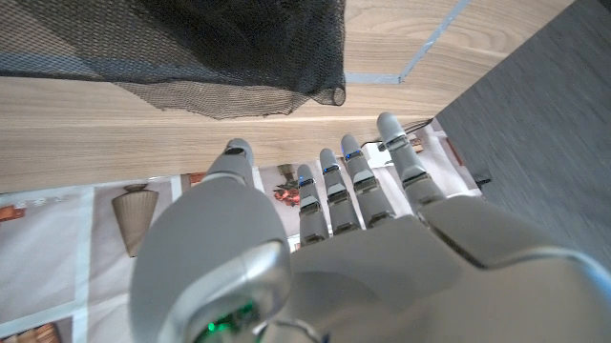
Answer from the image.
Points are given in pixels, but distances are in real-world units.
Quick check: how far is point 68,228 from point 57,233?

1.5 cm

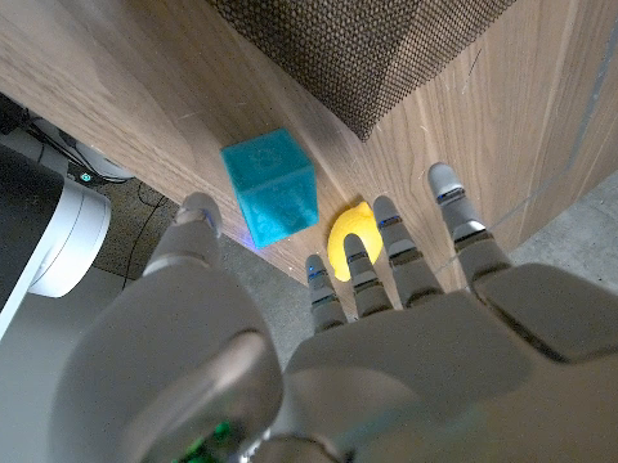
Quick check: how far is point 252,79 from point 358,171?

14.1 cm

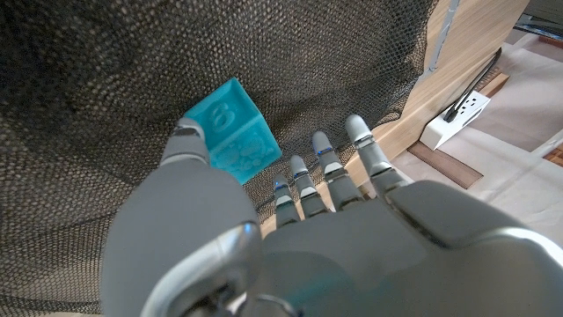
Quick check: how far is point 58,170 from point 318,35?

23.2 cm

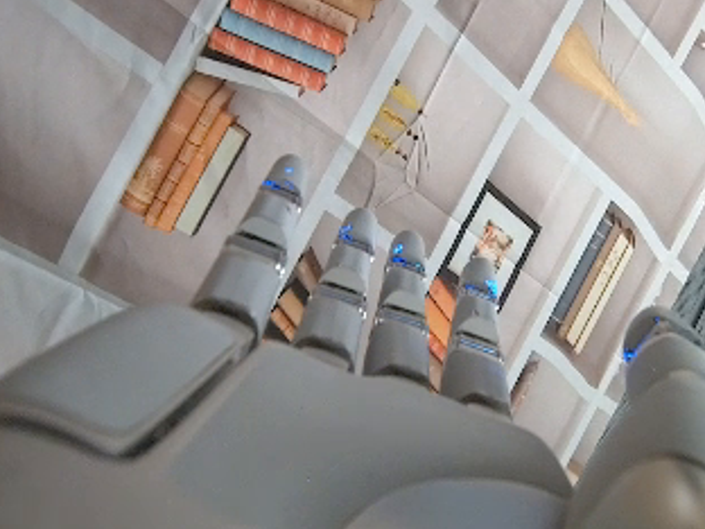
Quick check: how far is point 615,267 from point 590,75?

22.8 cm

